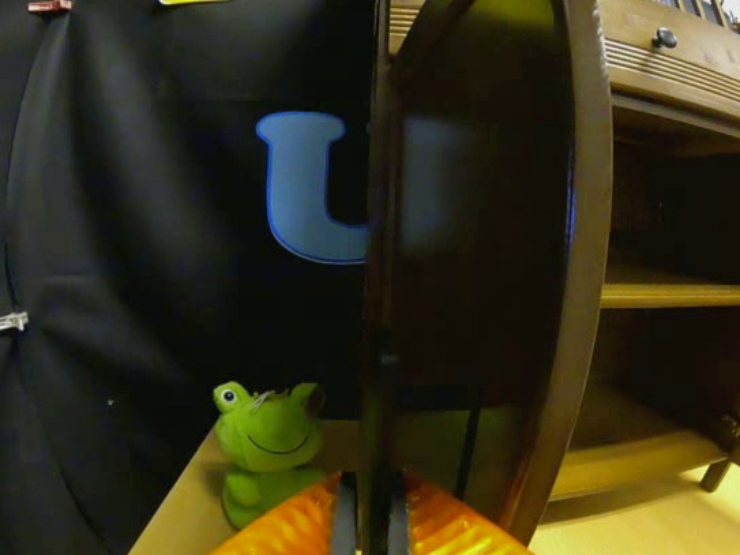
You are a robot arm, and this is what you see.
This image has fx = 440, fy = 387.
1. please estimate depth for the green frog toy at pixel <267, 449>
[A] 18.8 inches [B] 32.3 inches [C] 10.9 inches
A
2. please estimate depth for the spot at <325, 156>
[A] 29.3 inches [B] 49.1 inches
A
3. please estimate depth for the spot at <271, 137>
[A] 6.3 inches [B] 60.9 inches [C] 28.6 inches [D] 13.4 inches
C
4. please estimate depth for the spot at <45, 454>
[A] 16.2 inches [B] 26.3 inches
B
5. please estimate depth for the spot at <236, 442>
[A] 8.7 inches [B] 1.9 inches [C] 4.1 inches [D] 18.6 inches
D
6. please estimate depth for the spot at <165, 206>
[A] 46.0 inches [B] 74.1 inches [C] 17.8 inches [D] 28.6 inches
D
